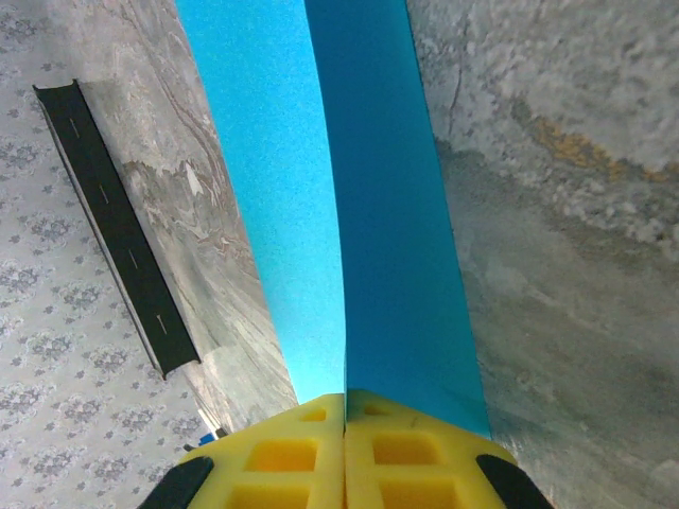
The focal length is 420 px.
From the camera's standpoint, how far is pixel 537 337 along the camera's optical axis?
0.235ft

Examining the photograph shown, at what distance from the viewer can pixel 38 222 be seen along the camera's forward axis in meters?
0.612

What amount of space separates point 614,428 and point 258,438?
58 millimetres

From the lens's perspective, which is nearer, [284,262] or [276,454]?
[276,454]

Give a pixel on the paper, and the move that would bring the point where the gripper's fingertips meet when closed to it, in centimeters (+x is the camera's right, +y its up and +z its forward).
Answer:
[318,159], offset (-0.6, 5.6, -0.3)

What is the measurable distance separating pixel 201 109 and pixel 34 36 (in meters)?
0.638

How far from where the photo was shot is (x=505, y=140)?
0.206 feet

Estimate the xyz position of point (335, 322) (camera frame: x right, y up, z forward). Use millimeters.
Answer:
(-1, -19, 118)

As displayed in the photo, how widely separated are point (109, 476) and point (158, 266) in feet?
1.465

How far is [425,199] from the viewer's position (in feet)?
0.252

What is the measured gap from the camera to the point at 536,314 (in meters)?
0.070

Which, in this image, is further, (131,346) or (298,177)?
(131,346)

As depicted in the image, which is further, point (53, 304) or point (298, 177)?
point (53, 304)

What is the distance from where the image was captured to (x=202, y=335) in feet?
1.294

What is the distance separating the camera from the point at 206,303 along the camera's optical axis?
0.314 m

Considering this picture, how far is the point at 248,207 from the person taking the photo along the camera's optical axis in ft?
0.482

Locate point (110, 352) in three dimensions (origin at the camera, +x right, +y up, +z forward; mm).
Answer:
(-375, -159, 671)

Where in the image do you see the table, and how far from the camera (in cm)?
[562,265], 6.3 cm

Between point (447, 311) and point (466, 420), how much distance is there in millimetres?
27
